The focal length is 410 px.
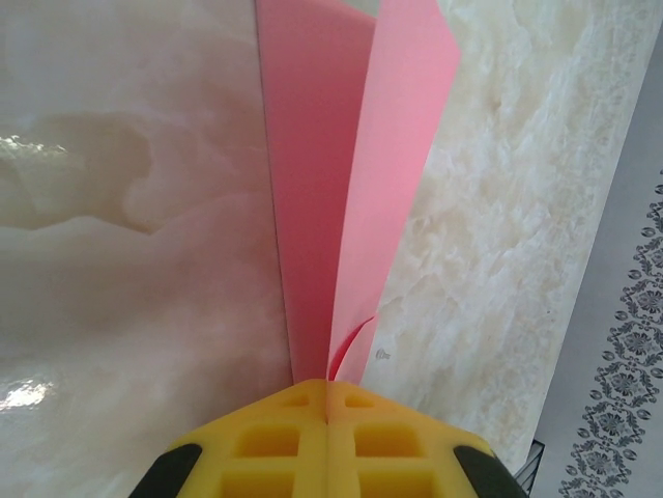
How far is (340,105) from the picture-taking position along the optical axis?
0.136 meters

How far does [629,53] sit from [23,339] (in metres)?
0.553

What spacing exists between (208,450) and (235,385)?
8.3 cm

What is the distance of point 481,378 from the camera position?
330 millimetres

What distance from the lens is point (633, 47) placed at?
42.3 centimetres

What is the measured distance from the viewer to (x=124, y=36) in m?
0.092

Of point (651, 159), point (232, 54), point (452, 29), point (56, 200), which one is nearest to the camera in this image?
point (56, 200)

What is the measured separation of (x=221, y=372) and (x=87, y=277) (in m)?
0.056

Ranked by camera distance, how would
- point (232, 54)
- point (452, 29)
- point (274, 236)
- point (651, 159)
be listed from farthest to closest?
point (651, 159) → point (452, 29) → point (274, 236) → point (232, 54)

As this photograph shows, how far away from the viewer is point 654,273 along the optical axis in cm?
54.0

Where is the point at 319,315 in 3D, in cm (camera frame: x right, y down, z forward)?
(-0.2, 2.4, 15.4)

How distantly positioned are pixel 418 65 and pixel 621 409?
2.003ft

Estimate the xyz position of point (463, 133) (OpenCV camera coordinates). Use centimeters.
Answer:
(7.3, -6.2, 21.3)

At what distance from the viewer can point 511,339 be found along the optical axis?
36.3 cm

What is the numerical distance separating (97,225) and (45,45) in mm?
39

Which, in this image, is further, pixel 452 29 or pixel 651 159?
pixel 651 159

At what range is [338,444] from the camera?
6.4 centimetres

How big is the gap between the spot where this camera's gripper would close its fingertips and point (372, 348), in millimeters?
109

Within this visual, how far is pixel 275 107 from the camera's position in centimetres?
12.4

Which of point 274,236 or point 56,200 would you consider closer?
point 56,200

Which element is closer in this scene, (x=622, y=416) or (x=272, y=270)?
(x=272, y=270)

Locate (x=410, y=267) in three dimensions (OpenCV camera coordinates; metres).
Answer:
(0.044, 0.007, 0.207)

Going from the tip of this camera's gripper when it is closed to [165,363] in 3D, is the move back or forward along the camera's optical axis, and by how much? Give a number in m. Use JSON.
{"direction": "forward", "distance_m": 0.027}

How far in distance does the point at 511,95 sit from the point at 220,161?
0.200m

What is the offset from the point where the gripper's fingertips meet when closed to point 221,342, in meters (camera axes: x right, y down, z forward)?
(-0.035, -0.005, 0.040)

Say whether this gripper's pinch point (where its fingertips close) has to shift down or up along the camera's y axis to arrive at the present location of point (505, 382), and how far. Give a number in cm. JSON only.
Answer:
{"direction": "down", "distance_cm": 8.8}

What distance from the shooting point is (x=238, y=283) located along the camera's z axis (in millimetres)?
133
